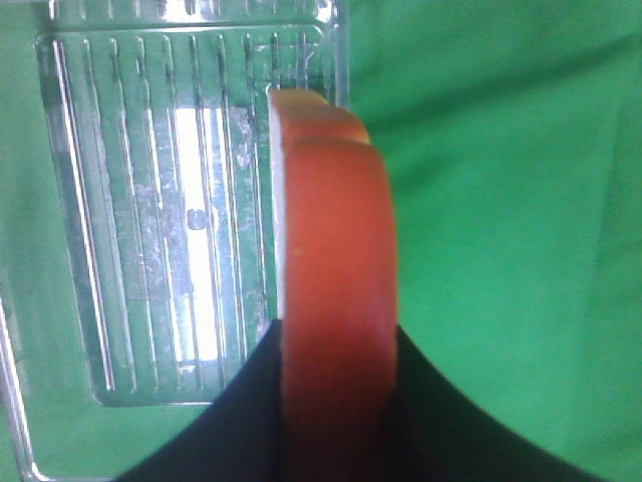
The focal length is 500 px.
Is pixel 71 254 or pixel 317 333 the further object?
pixel 71 254

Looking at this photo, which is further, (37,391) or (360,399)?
(37,391)

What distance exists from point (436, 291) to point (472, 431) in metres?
0.17

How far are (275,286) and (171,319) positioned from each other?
0.173 feet

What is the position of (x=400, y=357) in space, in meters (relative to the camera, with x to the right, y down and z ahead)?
(0.015, 0.025, 0.093)

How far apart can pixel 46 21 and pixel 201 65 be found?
6.4 centimetres

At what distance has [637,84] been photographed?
210mm

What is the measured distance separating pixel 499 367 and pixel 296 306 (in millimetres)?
196

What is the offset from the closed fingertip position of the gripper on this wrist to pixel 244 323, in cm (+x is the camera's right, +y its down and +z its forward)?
(-3.7, 1.7, 11.9)

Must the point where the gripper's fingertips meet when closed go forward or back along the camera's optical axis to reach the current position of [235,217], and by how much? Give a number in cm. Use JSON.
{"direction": "forward", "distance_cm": 10.6}

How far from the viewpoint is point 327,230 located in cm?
7.8

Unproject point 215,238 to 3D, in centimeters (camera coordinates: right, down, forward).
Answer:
(-4.8, 0.7, 22.9)

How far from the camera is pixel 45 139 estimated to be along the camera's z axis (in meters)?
0.22

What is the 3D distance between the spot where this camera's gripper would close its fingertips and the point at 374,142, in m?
0.12

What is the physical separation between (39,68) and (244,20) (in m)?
0.09

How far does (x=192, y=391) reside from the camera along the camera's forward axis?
0.815 ft

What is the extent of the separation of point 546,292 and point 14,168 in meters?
0.24

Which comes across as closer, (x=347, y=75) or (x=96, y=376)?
(x=347, y=75)

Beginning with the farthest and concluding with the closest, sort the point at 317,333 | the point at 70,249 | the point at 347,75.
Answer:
the point at 70,249, the point at 347,75, the point at 317,333

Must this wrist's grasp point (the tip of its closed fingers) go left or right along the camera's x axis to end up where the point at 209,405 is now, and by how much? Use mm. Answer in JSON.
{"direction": "left", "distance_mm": 18}

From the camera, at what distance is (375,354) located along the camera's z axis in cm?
8.0

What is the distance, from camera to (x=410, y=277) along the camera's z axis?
0.23 m

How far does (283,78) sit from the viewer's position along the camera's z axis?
0.21 m

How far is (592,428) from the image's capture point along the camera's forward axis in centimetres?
24.9

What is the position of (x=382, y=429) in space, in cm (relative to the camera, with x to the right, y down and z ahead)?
(1.0, 3.3, 8.1)

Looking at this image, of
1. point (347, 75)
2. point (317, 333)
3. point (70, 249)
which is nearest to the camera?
point (317, 333)

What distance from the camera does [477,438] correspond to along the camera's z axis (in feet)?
0.22
